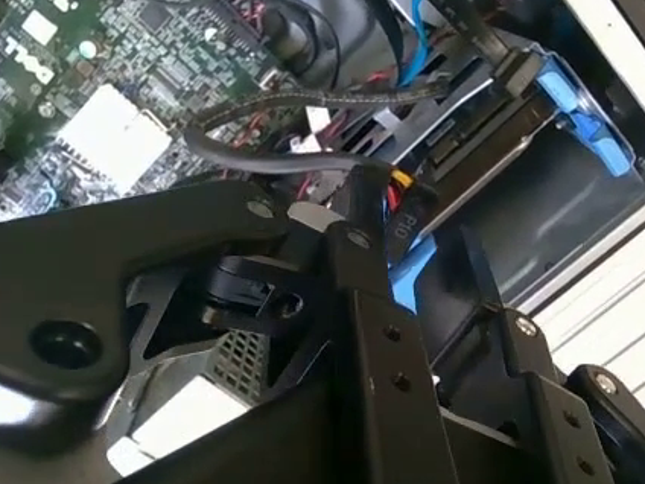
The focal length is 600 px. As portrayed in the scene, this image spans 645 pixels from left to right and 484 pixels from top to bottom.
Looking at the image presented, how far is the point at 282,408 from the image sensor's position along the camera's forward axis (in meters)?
0.078

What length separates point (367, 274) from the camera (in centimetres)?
10.0

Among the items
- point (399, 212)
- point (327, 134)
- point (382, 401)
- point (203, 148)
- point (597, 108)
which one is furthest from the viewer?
point (327, 134)

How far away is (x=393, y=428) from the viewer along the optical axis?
0.071 m

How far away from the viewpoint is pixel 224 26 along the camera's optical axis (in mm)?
319

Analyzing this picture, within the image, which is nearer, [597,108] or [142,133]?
[597,108]

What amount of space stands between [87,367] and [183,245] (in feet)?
0.086

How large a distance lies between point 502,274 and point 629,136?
0.242ft

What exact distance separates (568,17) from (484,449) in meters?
0.170

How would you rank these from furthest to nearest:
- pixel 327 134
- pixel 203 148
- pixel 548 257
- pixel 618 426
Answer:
pixel 327 134, pixel 548 257, pixel 203 148, pixel 618 426

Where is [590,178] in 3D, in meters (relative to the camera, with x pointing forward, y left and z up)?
(0.243, -0.113, 0.027)

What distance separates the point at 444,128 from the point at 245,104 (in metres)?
0.073

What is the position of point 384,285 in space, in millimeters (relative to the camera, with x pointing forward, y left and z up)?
(100, -10, -7)

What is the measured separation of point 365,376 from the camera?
0.077 m

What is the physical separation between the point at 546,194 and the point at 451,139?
76 mm

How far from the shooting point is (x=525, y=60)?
0.554 ft

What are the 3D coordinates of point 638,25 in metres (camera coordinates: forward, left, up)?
(0.175, -0.096, 0.067)

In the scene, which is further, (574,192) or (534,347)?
(574,192)

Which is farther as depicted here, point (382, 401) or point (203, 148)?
point (203, 148)

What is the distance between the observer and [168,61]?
330 mm

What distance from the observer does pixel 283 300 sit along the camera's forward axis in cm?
10.4

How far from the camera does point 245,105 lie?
0.185 metres

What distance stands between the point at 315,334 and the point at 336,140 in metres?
0.195
